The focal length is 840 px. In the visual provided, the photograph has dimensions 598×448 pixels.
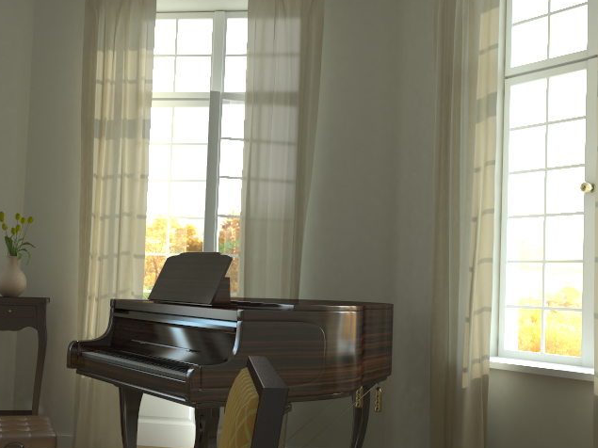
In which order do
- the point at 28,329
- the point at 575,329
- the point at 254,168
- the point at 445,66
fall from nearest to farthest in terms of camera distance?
1. the point at 575,329
2. the point at 445,66
3. the point at 254,168
4. the point at 28,329

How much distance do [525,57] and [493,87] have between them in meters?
0.60

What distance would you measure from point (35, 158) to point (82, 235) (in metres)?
0.79

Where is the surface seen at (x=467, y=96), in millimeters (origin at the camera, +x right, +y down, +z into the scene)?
(1043, -788, 5178)

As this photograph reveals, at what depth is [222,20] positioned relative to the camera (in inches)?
258

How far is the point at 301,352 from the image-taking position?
12.9 feet

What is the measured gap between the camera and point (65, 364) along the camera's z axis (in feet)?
20.5

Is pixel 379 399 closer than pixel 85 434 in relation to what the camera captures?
Yes

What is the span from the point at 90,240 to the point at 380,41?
2552mm

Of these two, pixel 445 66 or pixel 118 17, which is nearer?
pixel 445 66

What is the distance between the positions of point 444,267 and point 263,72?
194 cm

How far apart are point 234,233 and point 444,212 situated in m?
1.70

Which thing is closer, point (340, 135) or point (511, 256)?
point (511, 256)

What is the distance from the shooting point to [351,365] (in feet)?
13.7

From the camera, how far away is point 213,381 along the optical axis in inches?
144

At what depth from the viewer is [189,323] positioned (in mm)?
4131

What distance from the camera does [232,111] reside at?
6.26 m

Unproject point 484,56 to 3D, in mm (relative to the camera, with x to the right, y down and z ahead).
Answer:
(1112, -1001, 5024)

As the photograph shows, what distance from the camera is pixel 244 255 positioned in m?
5.81

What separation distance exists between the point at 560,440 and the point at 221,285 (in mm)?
2103

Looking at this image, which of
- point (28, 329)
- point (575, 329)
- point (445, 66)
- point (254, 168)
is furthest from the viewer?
point (28, 329)

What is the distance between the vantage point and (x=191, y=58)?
6.60m

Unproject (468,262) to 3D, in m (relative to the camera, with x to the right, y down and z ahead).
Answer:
(1.01, 0.23, 4.99)
